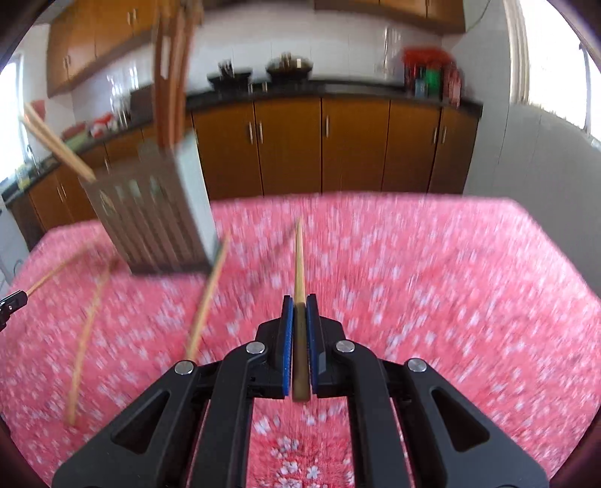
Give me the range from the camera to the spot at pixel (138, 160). 6.1 inches, roughly.
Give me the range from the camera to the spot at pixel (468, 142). 48.4 inches, roughly.
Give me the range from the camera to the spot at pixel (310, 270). 9.8 inches, roughly.
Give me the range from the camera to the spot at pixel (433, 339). 6.7 inches, roughly.
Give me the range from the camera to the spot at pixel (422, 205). 14.0 inches, roughly.
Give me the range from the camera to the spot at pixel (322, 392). 2.4 inches, roughly.
